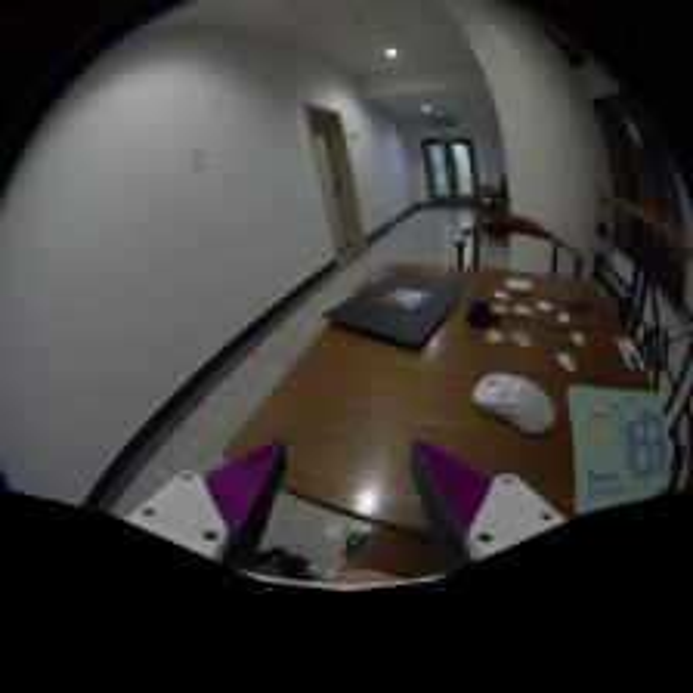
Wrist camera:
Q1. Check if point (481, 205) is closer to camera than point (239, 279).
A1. Nope.

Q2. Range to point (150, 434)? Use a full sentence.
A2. From the viewpoint of this photo, point (150, 434) is 1.39 meters away.

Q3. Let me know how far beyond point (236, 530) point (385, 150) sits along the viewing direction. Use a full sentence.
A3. Seen from the camera, point (385, 150) lies further off than point (236, 530) by about 4.13 meters.

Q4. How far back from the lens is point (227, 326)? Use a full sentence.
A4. In camera coordinates, point (227, 326) has a depth of 1.98 meters.

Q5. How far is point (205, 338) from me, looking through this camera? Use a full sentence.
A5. Relative to the camera, point (205, 338) sits at a depth of 1.81 meters.

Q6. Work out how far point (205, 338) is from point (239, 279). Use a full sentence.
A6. Point (239, 279) lies at a distance from point (205, 338) of about 0.55 meters.

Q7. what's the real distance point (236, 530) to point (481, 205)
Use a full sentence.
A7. distance from point (236, 530) to point (481, 205) is roughly 4.59 meters

